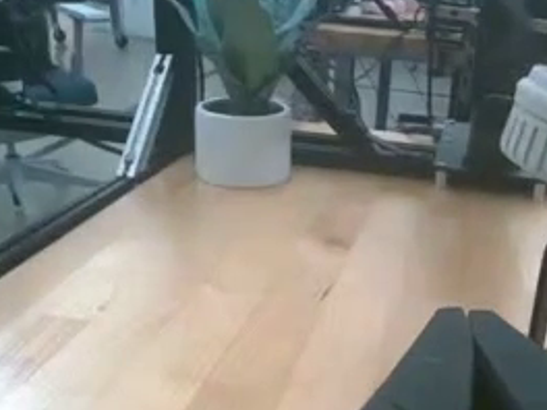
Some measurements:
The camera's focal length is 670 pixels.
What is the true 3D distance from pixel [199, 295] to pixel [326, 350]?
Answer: Looks like 4.5 in.
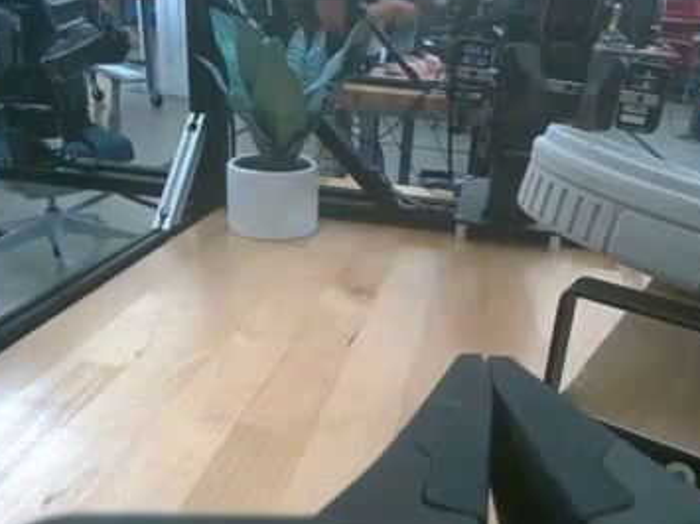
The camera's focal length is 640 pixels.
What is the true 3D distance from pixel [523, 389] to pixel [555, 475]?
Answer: Looks like 1.0 in.
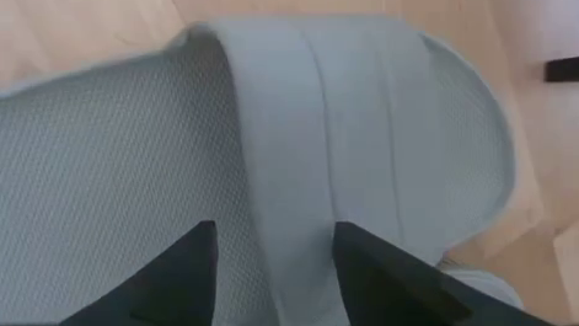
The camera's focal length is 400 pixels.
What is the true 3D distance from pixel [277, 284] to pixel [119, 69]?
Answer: Looks like 3.0 in.
